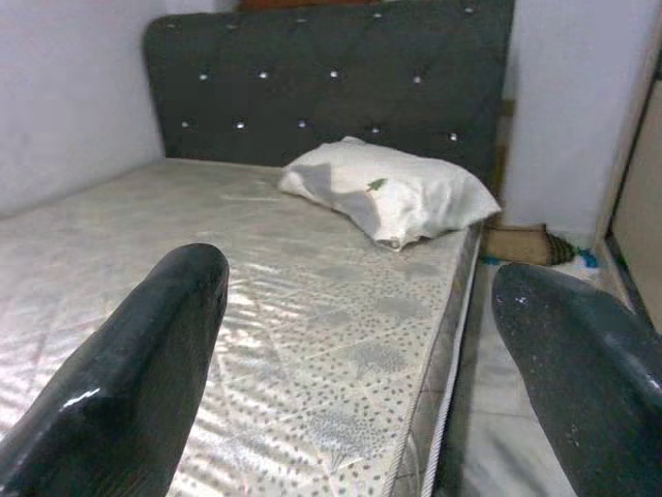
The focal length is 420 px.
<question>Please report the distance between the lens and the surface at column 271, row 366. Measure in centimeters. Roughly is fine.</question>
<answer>about 66cm</answer>
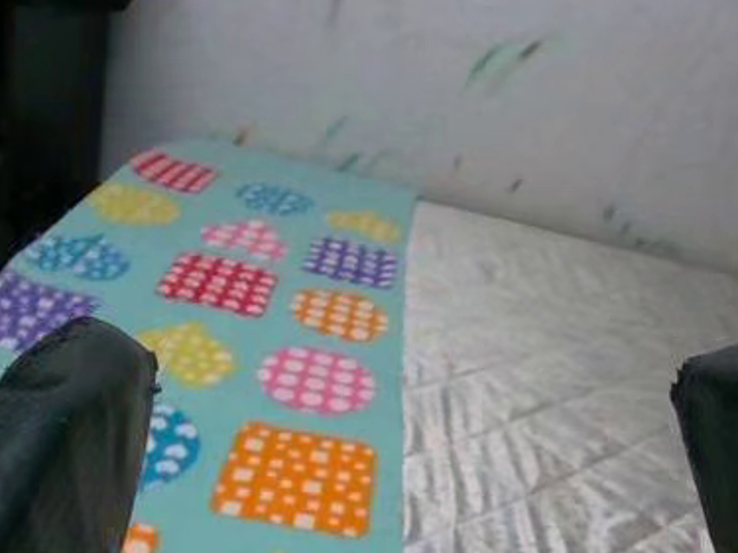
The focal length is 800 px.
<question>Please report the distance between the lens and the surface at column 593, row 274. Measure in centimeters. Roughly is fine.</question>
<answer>about 133cm</answer>
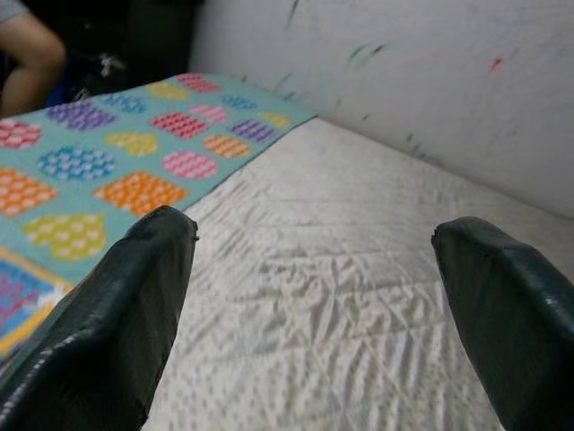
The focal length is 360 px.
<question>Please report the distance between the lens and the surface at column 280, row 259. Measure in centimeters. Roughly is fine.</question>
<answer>about 66cm</answer>
